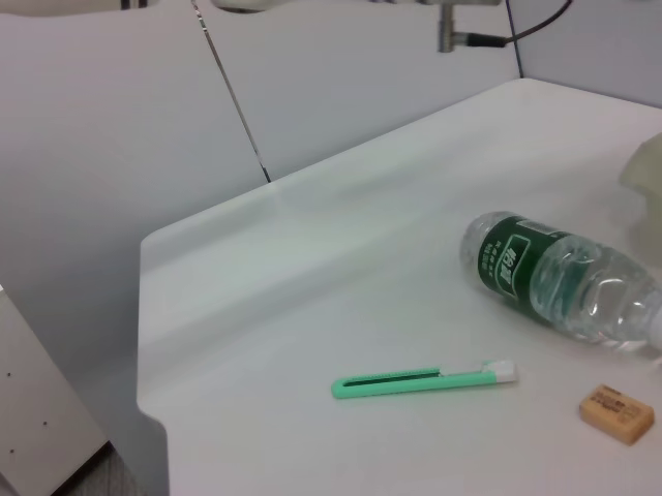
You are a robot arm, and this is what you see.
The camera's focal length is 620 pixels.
pixel (358, 349) camera range:
480 millimetres
distance from camera to the tan eraser at (618, 412):
338 millimetres
farthest of pixel (435, 66) and pixel (197, 455):
pixel (435, 66)
farther from camera (pixel (277, 314) vs the green art knife at (424, 381)):
pixel (277, 314)
depth of the bottle at (559, 284):
398 millimetres
pixel (256, 458) compared to pixel (348, 24), nearer:
pixel (256, 458)
pixel (516, 406) camera range:
380 millimetres
